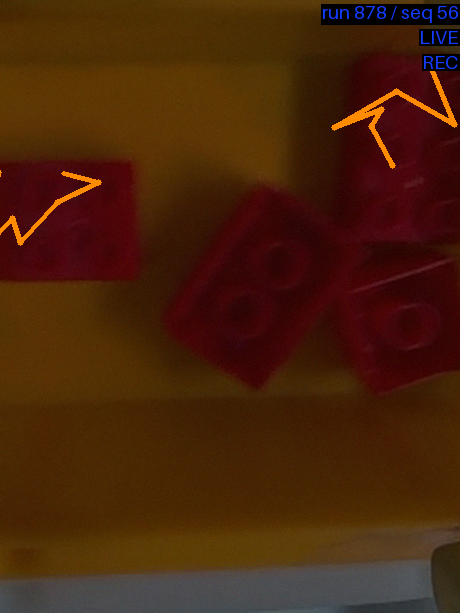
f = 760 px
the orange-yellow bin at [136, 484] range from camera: 17 cm.
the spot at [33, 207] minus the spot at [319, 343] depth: -4 cm.
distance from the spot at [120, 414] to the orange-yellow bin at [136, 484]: 4 cm.
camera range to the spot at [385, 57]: 20 cm.
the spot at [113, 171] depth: 19 cm.
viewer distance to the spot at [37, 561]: 15 cm.
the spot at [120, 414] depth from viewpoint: 22 cm.
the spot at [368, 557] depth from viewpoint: 16 cm.
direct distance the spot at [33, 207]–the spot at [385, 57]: 10 cm.
